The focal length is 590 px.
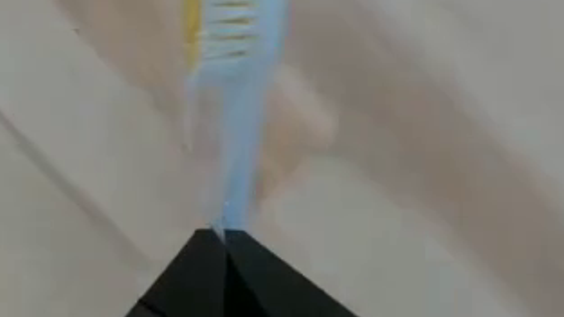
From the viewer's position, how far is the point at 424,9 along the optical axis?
8.61 inches

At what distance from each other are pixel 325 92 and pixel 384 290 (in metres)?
0.077

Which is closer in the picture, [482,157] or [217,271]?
[217,271]

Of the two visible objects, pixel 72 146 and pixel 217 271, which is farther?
pixel 72 146

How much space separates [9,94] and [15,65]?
1.1 cm

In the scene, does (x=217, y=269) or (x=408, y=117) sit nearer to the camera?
(x=217, y=269)

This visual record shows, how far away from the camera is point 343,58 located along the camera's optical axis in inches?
8.53

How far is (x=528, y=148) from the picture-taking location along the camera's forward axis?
0.754 ft

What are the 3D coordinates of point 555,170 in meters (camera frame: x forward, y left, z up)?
(0.232, -0.096, -0.004)

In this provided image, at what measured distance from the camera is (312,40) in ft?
0.704

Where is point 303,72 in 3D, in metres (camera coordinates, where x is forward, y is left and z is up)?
(0.215, -0.007, 0.031)

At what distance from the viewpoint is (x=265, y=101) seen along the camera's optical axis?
21.5cm

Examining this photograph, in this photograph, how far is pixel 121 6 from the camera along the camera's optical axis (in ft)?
0.668

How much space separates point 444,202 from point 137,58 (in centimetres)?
12.3

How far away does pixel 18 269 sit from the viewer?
20.9 centimetres

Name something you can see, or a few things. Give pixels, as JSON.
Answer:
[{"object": "wrapped toothbrush", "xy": [224, 62]}]

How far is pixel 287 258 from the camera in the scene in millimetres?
223

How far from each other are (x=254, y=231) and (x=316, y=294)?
141 millimetres
